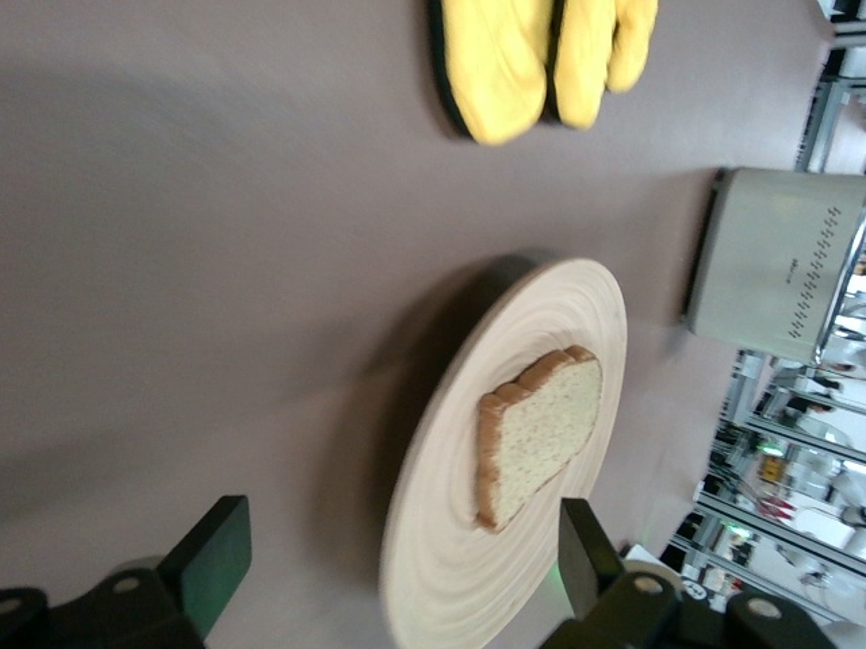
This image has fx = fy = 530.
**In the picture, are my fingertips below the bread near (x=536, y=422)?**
Yes.

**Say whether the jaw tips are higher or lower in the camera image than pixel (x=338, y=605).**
The jaw tips are higher in the camera image.

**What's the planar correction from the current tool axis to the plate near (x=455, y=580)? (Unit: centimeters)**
Go 2.3 centimeters right and 12.9 centimeters down.

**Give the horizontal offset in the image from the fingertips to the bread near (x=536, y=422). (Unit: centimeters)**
Best guess: 7.6 centimeters right.

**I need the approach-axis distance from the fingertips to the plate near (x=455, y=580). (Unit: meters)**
0.188 meters.

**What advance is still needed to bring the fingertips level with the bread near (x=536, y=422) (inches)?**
Around 7.3 inches forward.

